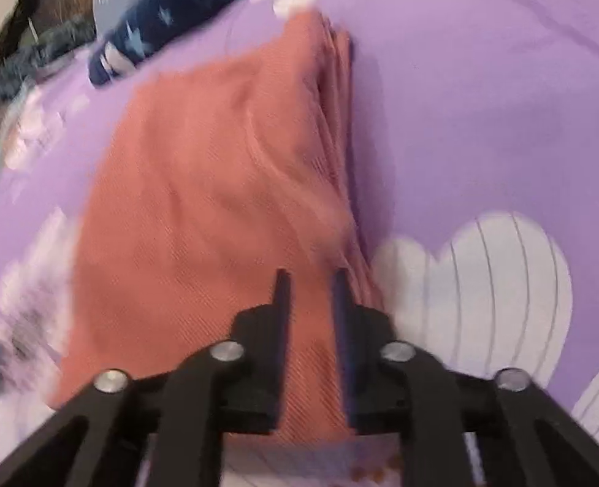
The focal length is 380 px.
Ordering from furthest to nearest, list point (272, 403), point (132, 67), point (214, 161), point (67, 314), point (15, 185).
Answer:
1. point (15, 185)
2. point (132, 67)
3. point (67, 314)
4. point (214, 161)
5. point (272, 403)

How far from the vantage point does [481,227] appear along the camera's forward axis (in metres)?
0.129

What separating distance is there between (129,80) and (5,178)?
0.450 metres

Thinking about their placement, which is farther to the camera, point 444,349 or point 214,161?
point 214,161

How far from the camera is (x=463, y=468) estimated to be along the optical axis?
0.051 meters

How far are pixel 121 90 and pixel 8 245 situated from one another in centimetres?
25.4

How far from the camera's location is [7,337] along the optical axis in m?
0.266

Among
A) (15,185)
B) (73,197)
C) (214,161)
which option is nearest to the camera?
(214,161)

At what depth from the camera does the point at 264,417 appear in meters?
0.073

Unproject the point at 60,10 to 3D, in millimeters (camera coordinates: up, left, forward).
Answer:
(824, 917, 1000)

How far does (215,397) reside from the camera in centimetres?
7.0

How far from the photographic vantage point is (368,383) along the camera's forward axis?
3.08 inches

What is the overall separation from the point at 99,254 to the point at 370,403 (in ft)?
0.570

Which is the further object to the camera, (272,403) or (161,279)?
(161,279)

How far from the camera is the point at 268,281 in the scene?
0.489 ft

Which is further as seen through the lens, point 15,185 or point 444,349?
point 15,185

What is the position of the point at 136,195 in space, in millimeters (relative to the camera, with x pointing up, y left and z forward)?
(25, 95, 205)

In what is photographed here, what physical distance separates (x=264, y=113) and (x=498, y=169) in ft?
0.347

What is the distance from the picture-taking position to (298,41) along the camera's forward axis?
7.57 inches

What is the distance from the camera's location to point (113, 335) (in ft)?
0.540

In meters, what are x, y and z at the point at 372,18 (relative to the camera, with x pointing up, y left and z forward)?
(0.153, -0.051, 0.222)

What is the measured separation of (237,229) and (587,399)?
152 millimetres

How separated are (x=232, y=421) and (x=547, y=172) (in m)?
0.134
